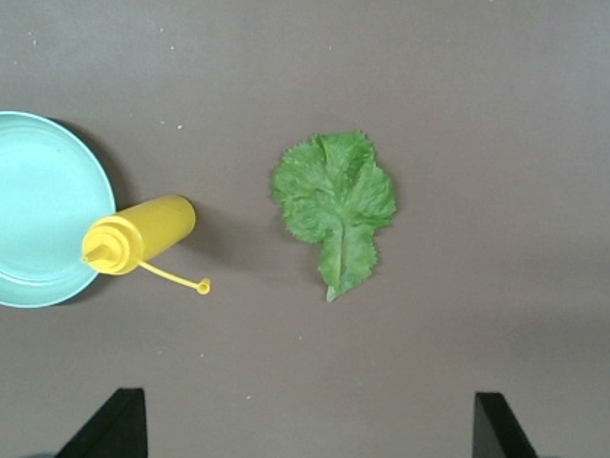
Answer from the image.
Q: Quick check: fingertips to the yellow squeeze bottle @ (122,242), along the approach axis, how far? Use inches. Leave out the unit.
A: 10.4
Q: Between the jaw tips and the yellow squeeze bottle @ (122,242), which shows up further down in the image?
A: the jaw tips
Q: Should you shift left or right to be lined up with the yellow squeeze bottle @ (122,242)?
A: left
